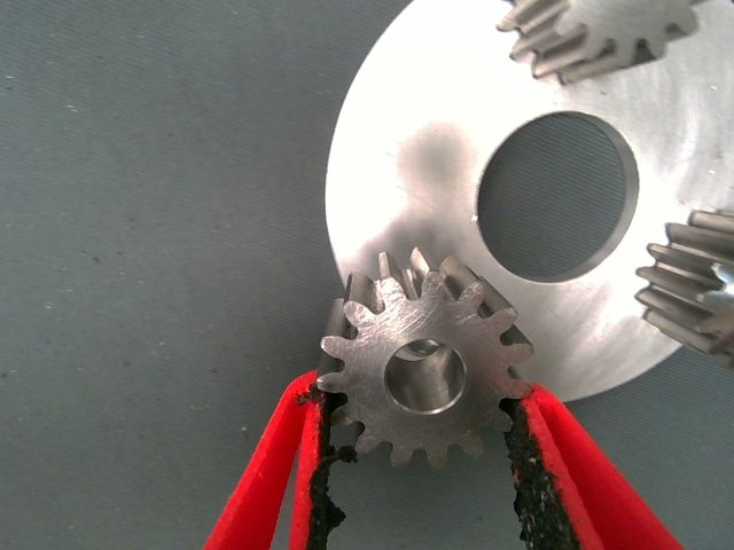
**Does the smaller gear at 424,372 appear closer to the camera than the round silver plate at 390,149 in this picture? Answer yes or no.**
Yes

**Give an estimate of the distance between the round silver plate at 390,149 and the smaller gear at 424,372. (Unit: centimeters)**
7 centimeters

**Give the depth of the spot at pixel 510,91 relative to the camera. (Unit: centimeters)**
13 centimeters

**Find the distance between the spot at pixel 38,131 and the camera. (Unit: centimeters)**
13 centimeters

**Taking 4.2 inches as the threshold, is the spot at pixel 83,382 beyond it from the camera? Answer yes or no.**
Yes

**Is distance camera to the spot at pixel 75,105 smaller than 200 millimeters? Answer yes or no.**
Yes

